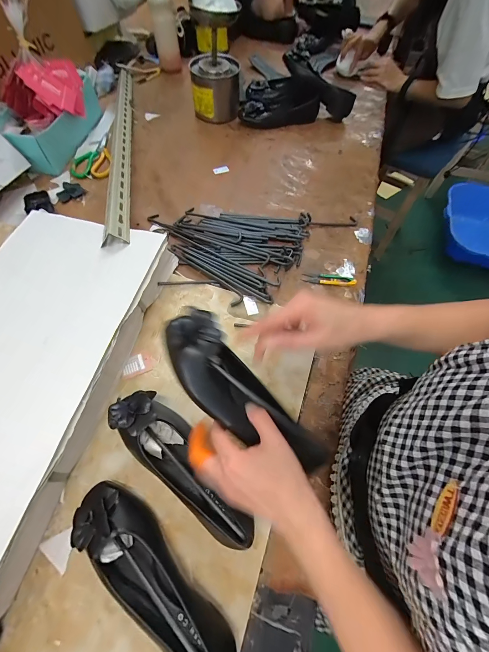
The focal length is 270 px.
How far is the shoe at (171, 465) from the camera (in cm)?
36.0
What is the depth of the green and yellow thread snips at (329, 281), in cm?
54.3
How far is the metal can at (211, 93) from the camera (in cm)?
79.6
